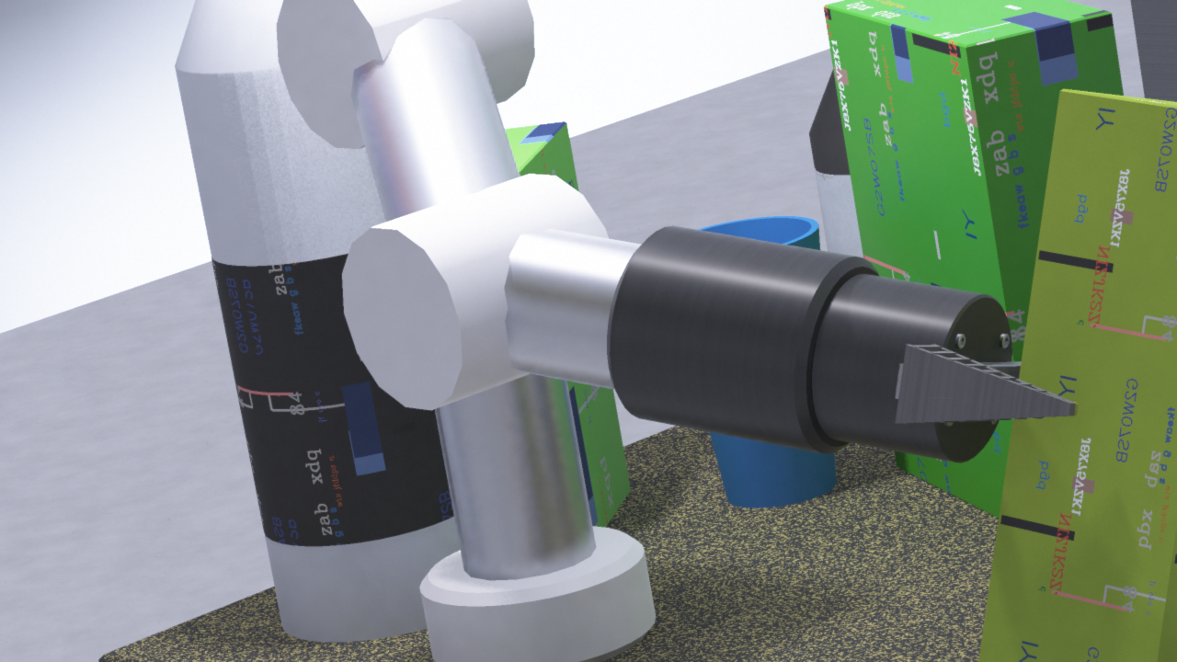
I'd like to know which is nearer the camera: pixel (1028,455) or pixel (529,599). Pixel (1028,455)
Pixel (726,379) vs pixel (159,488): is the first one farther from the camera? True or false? False
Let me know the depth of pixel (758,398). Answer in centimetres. About 165 centimetres
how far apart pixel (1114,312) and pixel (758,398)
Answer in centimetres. About 13 centimetres
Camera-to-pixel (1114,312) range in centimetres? About 158 centimetres
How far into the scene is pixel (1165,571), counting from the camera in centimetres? About 156 centimetres
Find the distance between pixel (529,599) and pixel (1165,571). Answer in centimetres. About 36 centimetres
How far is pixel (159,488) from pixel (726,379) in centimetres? About 431 centimetres
